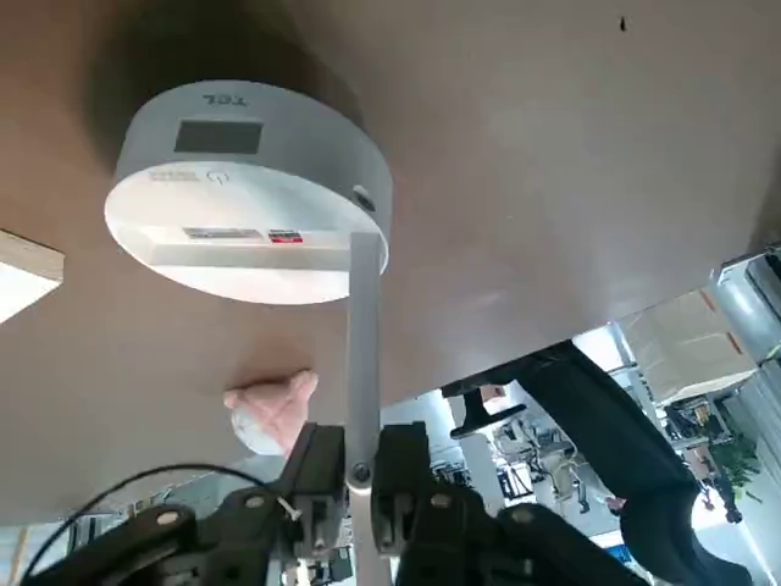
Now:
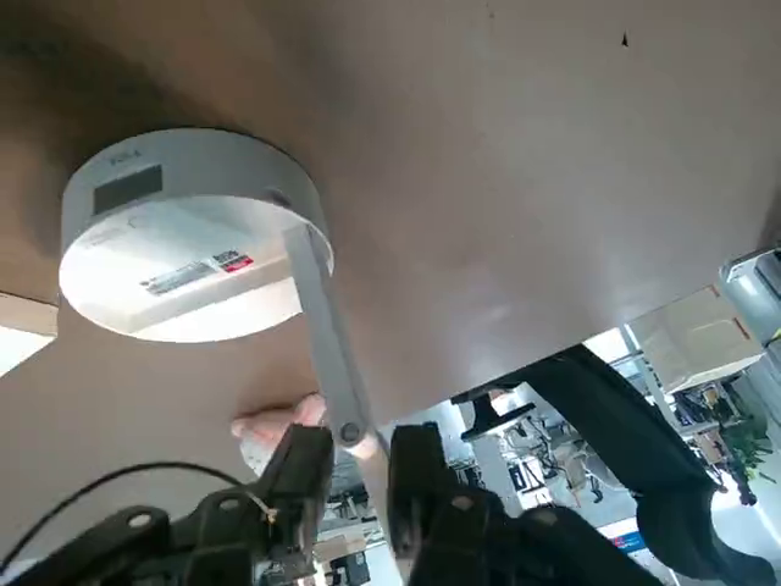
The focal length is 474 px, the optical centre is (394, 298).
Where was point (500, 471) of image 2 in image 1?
[488, 475]
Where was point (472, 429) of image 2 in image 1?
[462, 427]
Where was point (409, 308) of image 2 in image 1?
[405, 286]
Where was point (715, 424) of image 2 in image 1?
[705, 439]
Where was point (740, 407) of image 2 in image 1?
[730, 425]
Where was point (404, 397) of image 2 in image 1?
[396, 382]
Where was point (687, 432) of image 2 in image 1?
[677, 446]
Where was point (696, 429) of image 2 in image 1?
[685, 443]
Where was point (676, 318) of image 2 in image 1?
[671, 330]
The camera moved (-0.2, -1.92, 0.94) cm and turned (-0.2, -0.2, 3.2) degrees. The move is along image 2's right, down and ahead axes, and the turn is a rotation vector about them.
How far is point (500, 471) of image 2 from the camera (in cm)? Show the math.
Same point in image 1: (488, 475)
Lens distortion: small
Without the rotation = (488, 475) rotated by (0.2, 0.2, -3.2) degrees = (499, 468)
Shift in y = 468 - 471 = -3 px, too small to triangulate
Estimated depth ≈ 288.0 cm
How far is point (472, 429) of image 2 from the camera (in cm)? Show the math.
Same point in image 1: (462, 427)
Lens distortion: small
Without the rotation = (462, 427) rotated by (0.2, 0.2, -3.2) degrees = (471, 421)
Shift in y = 421 - 429 = -8 px, too small to triangulate
Estimated depth ≈ 138.9 cm
